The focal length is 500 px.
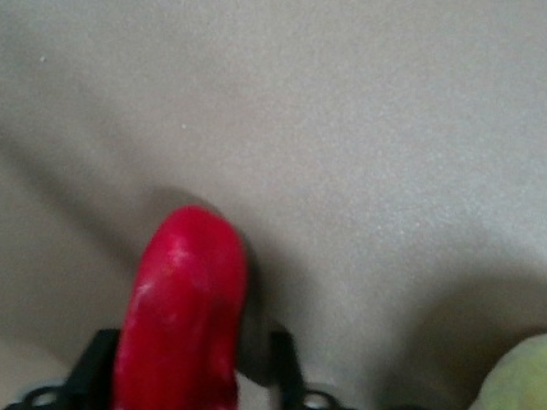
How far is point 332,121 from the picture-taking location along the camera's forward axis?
0.135 m

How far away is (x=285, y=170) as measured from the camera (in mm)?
137

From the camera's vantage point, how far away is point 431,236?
0.145 meters

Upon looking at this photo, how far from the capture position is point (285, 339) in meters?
0.151

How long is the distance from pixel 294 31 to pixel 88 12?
0.177ft

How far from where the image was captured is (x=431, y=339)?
0.153 metres

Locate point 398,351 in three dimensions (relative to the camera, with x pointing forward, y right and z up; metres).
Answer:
(0.153, 0.037, -0.044)

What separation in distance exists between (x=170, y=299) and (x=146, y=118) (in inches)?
1.96

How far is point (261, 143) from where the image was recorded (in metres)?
0.135

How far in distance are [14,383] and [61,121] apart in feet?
0.268

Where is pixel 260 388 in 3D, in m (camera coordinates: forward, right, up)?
(0.152, -0.004, -0.056)

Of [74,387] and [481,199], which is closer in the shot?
[74,387]

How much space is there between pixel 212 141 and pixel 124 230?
0.036 metres

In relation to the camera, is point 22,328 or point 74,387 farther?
point 22,328

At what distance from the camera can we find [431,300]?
0.491 ft

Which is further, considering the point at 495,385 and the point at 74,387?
the point at 495,385

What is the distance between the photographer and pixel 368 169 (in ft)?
0.455
